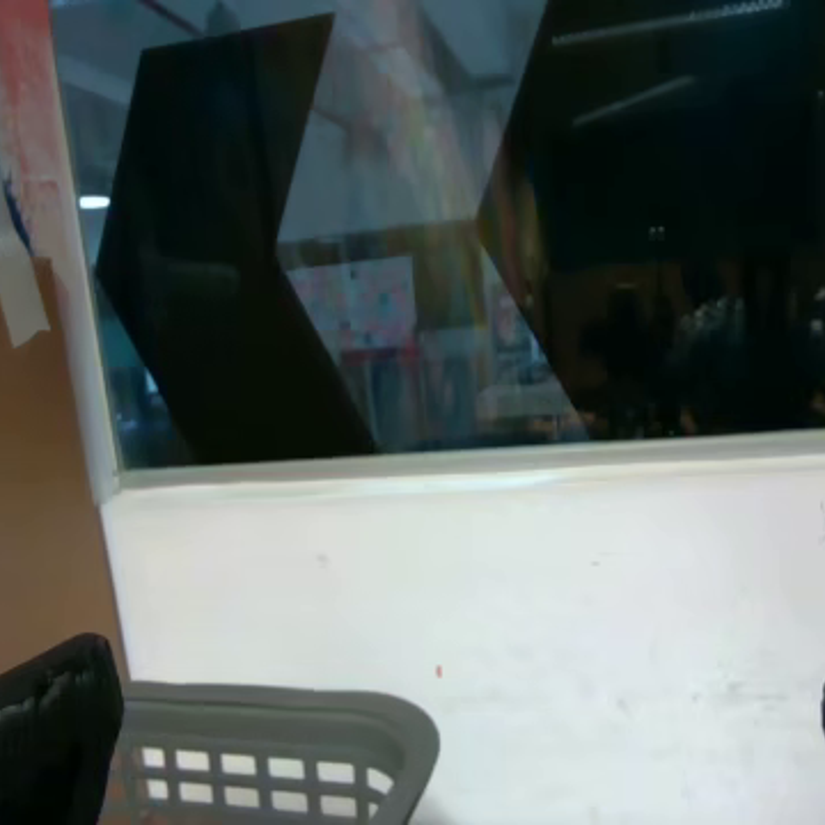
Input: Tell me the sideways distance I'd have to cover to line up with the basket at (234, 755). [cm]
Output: Left: 14.7cm.
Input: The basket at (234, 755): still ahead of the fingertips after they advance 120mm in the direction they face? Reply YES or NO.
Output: YES.
